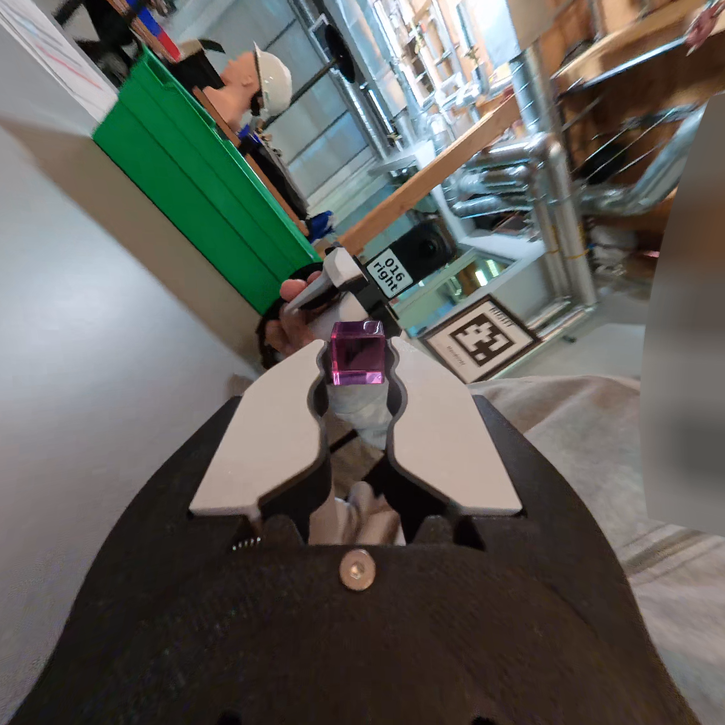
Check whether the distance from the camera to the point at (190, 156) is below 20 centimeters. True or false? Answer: false
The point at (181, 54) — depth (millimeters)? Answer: It's roughly 3308 millimeters from the lens.
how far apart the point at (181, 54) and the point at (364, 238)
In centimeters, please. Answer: Roughly 297.3 centimeters in a straight line.
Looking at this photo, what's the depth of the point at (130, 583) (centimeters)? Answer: 5.2 centimeters.
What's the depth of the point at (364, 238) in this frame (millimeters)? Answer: About 2884 millimeters from the camera.
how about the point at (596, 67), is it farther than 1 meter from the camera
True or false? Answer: true
